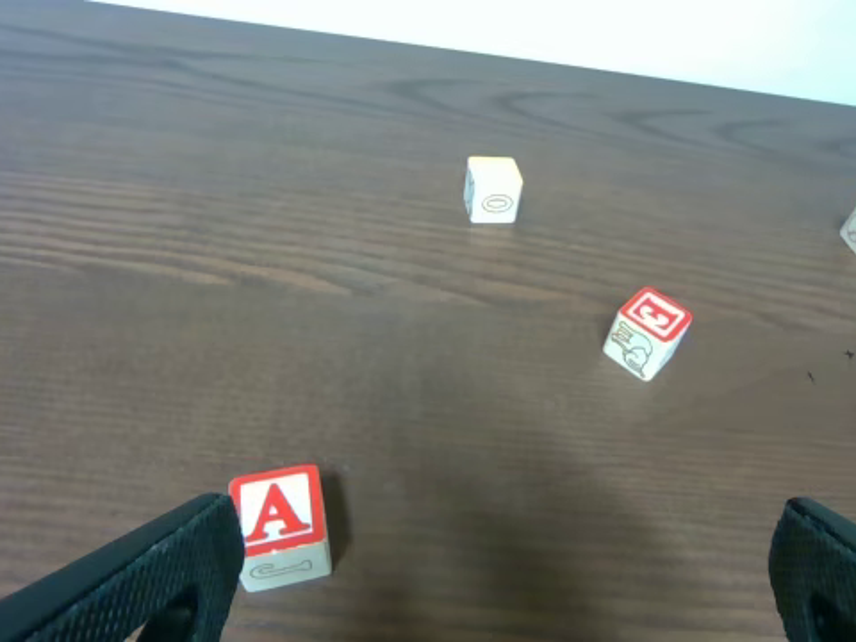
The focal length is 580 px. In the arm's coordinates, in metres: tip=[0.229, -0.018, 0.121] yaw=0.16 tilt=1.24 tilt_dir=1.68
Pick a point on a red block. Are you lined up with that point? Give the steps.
Red block: at (648, 334)
Going straight down, the gripper lands: below the image
Gap right in the image ~ 0.087 m
Gap up in the image ~ 0.153 m
Image right, in the arm's axes = (cos(yaw), sin(yaw)) = (cos(0.16), sin(0.16)) = (0.987, 0.159)
Image up, in the arm's axes = (-sin(yaw), cos(yaw)) = (-0.159, 0.987)
Move = gap right * image right + gap up * image up = 0.087 * (0.987, 0.159) + 0.153 * (-0.159, 0.987) = (0.062, 0.165) m
Goal = tip + move = (0.229, -0.018) + (0.062, 0.165) = (0.291, 0.147) m
Length of the move = sqrt(0.062**2 + 0.165**2) = 0.176 m
Lined up (within 0.02 m)? 0.176 >= 0.02, so no
